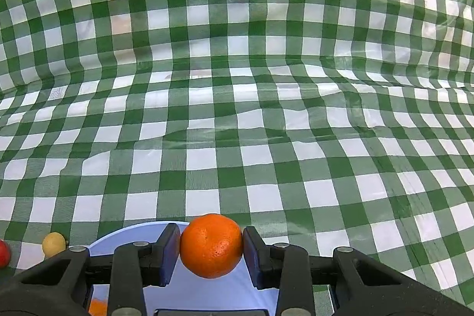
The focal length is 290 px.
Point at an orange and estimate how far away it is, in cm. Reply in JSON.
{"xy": [211, 245], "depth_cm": 12.6}
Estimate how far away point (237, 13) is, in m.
0.40
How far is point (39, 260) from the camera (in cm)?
24.2
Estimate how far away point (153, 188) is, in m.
0.29
